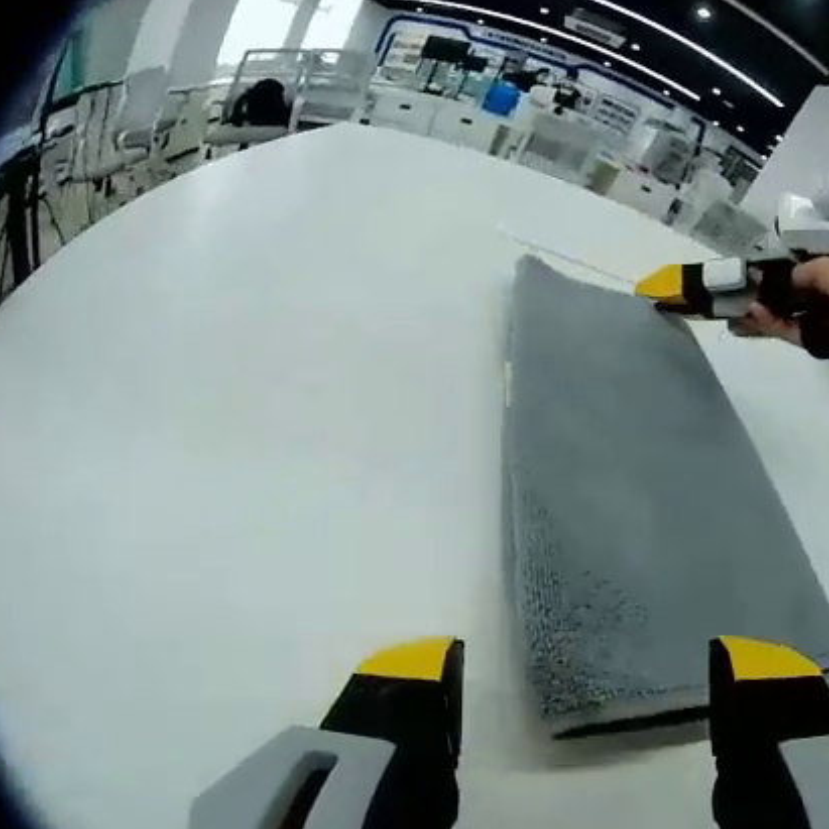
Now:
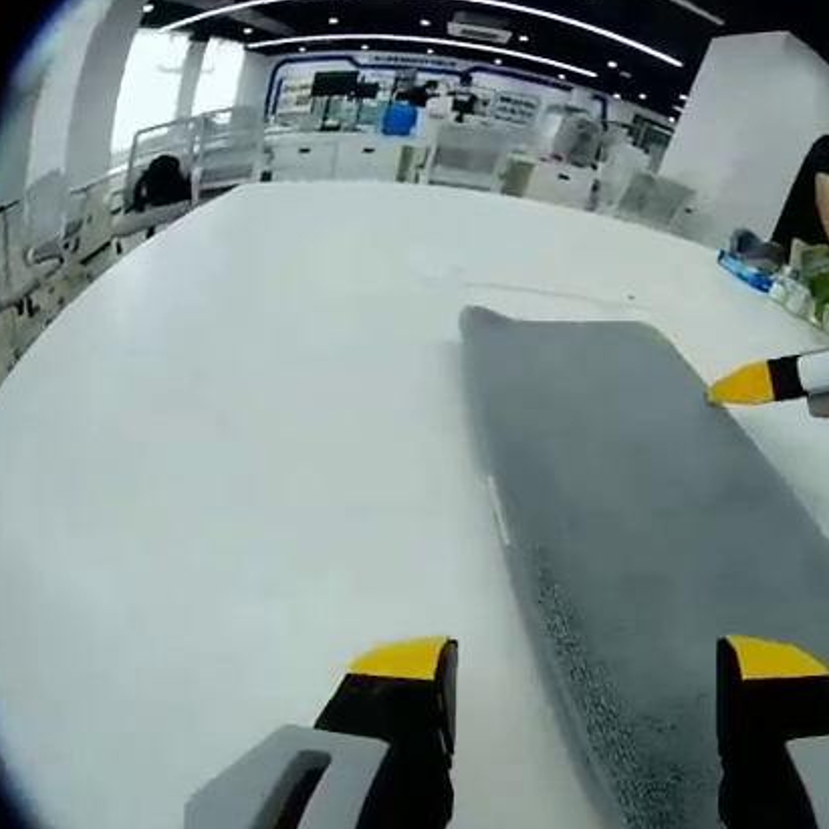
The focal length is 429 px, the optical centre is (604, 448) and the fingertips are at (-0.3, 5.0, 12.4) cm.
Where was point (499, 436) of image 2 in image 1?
[523, 371]
